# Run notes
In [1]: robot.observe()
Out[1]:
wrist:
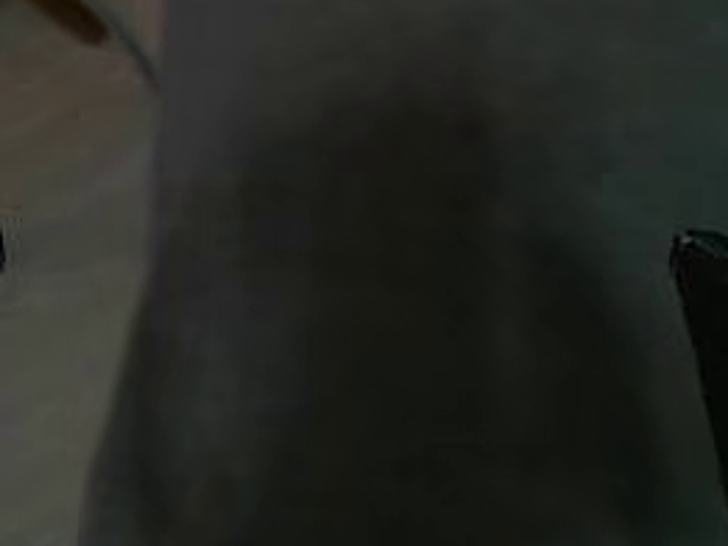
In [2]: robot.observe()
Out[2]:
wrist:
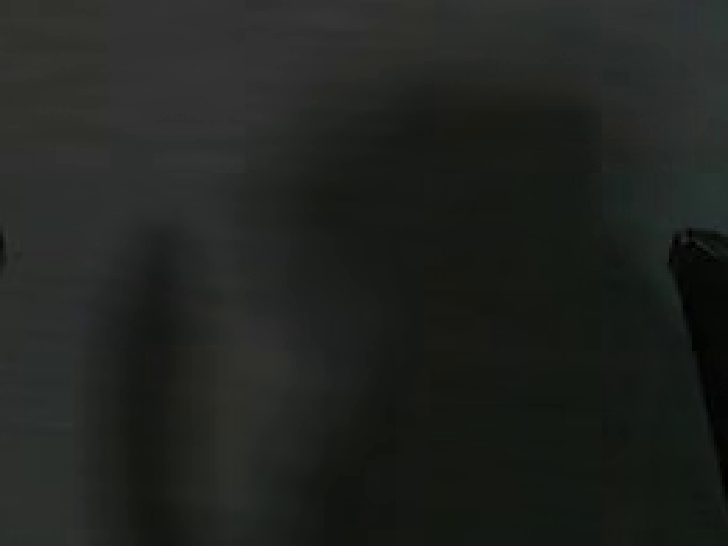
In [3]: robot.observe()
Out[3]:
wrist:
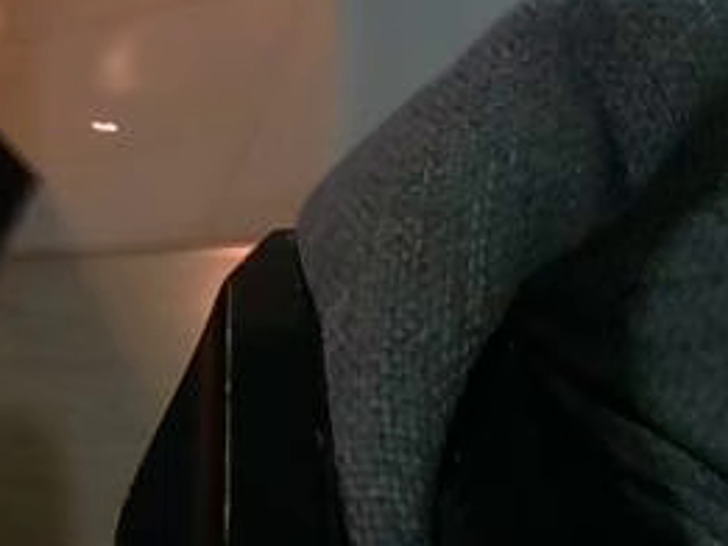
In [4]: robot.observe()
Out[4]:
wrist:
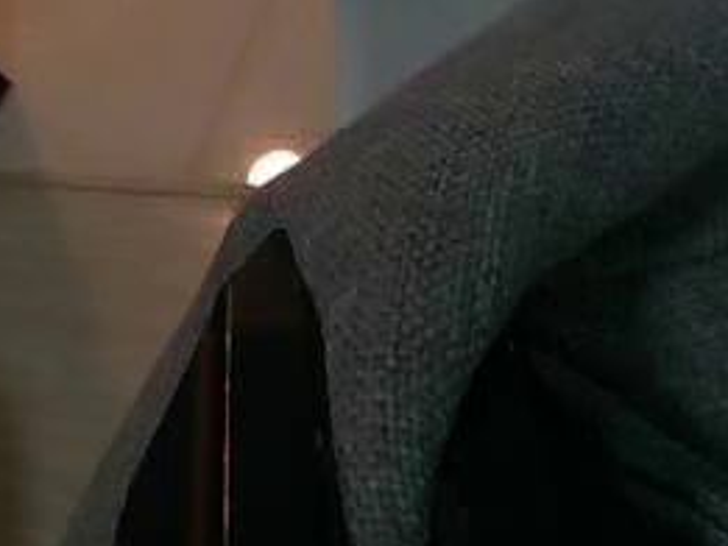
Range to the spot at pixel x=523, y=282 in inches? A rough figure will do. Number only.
3

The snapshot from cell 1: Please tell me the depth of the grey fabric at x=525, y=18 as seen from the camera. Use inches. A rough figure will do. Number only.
8

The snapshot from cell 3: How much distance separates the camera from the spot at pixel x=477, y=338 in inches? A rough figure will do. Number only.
3

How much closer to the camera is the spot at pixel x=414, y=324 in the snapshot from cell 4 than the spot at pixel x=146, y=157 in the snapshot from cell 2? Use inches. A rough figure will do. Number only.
6

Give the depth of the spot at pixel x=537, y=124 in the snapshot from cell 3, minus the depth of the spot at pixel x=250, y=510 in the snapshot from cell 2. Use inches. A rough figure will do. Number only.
-5

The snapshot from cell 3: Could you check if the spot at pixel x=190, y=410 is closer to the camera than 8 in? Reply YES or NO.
YES

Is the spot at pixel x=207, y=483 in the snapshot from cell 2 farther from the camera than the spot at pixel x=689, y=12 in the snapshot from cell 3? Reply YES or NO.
YES

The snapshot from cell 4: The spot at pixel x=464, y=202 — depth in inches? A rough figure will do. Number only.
3

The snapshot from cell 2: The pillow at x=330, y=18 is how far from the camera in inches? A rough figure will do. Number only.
9

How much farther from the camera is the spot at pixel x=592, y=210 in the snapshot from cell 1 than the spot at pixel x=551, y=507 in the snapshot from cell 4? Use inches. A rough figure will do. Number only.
5

